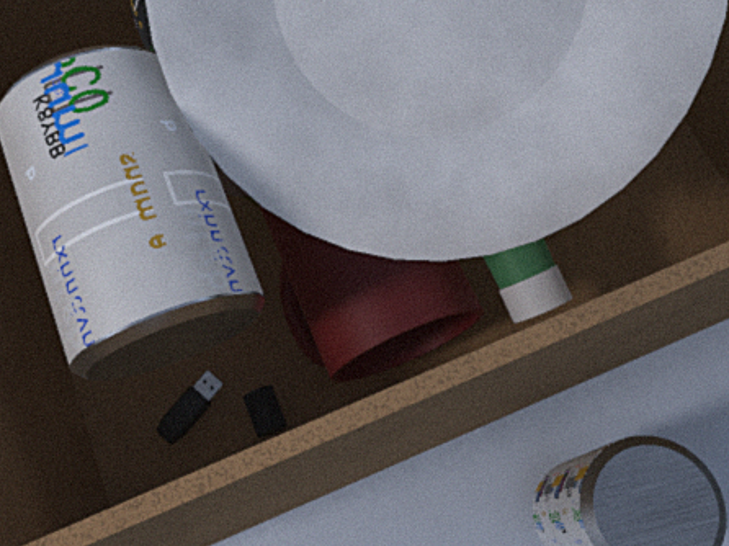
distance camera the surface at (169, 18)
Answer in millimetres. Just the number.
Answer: 312
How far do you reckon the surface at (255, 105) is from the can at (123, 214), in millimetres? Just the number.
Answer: 72
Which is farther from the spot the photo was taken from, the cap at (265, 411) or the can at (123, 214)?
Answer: cap
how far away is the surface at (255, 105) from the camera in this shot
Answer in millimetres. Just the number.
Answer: 333
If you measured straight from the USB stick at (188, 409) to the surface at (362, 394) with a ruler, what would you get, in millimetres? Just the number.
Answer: 94
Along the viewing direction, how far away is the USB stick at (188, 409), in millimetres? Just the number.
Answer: 474
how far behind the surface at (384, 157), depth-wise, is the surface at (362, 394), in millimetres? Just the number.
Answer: 135
